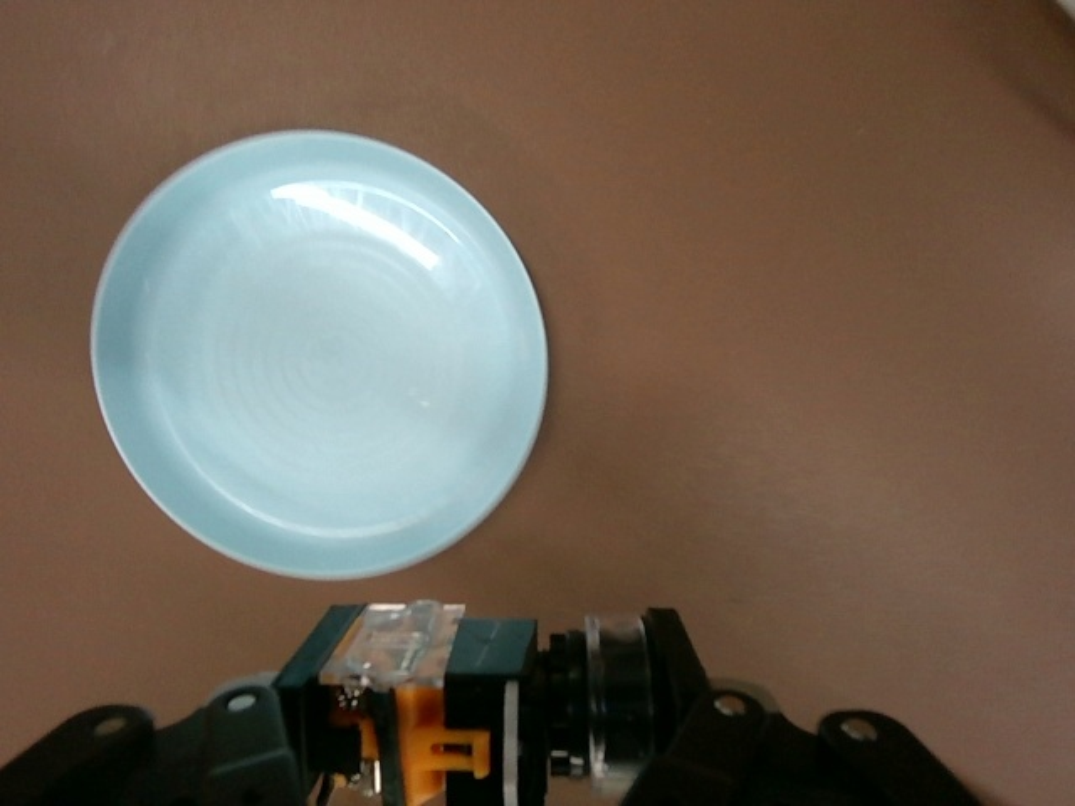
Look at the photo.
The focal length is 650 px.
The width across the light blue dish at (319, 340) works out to 18.6cm.
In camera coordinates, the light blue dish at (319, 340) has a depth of 28.0cm.
